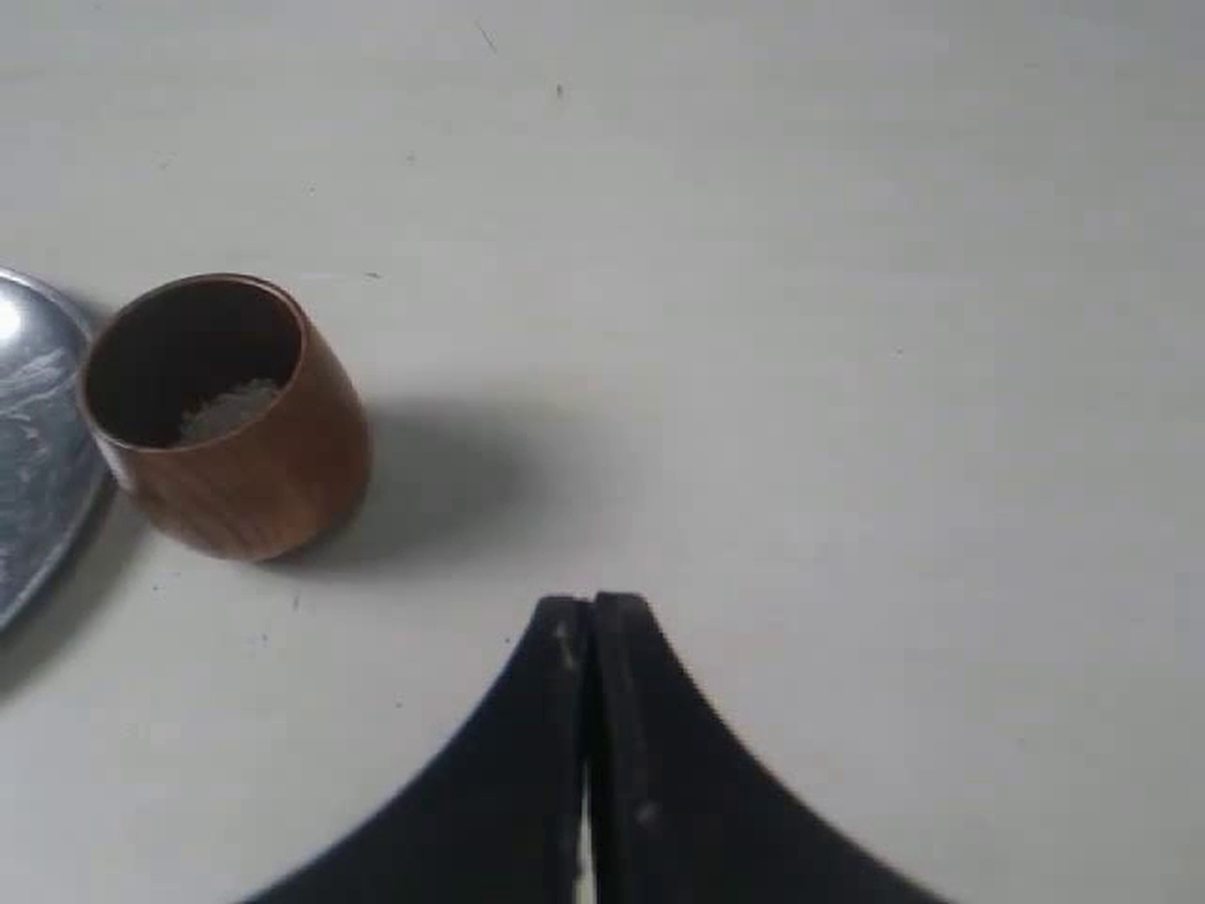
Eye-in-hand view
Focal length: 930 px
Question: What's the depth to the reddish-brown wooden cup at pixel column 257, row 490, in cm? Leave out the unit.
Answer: 27.3

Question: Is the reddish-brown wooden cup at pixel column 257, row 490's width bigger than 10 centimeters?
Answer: Nope

